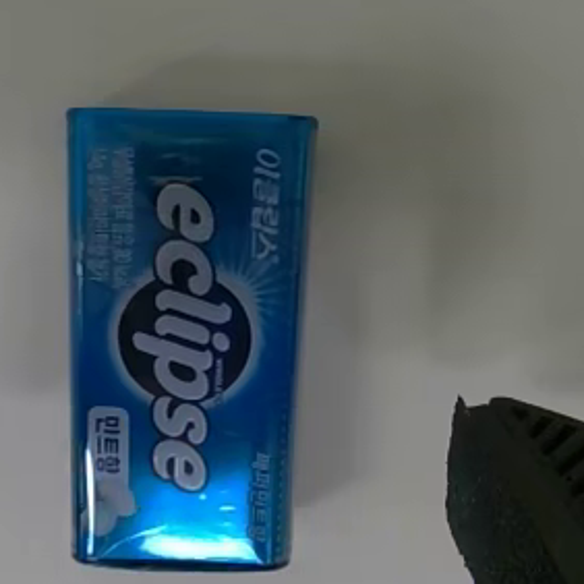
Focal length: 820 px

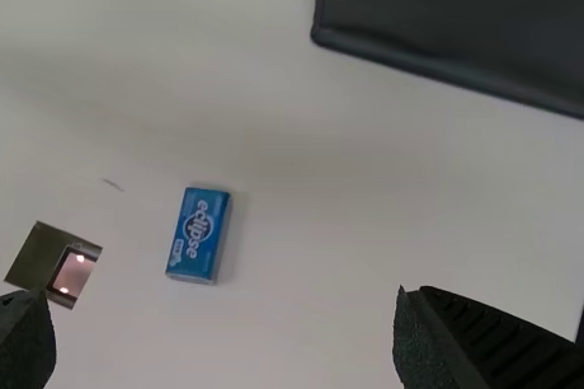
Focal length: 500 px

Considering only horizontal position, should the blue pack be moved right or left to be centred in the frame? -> right
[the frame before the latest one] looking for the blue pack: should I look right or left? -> left
